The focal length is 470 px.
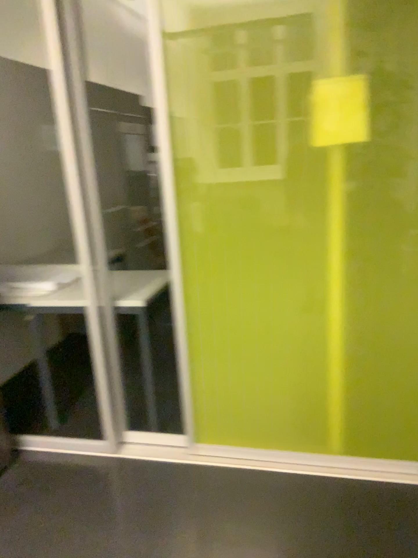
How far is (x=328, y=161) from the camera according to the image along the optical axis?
1.76 metres

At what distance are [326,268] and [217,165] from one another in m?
0.60

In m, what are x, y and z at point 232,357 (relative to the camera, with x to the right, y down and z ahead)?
(0.11, 0.37, 2.06)

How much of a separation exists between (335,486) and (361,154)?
134 cm

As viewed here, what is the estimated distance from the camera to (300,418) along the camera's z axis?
2.06m

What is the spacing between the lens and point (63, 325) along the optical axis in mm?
3430

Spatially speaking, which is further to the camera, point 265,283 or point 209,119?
point 265,283

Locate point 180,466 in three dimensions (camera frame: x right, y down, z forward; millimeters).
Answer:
(-124, 874, 2109)

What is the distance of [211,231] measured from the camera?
193cm

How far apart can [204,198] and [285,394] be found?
92 cm

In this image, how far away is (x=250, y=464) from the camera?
2.09 meters

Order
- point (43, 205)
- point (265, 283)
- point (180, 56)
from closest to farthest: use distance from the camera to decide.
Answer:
point (180, 56)
point (265, 283)
point (43, 205)

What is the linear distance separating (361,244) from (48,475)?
1.71 meters

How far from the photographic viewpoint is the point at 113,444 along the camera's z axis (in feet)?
7.43

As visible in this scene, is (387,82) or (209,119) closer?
(387,82)

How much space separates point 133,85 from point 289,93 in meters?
0.60

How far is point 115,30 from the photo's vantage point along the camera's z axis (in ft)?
6.01

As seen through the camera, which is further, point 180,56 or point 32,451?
point 32,451

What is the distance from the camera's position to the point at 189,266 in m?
1.99

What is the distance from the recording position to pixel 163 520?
5.93ft

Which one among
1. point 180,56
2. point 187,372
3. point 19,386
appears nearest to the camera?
point 180,56

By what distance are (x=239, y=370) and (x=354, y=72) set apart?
127 cm

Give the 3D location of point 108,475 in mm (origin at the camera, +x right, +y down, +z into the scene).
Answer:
(-445, 906, 2092)
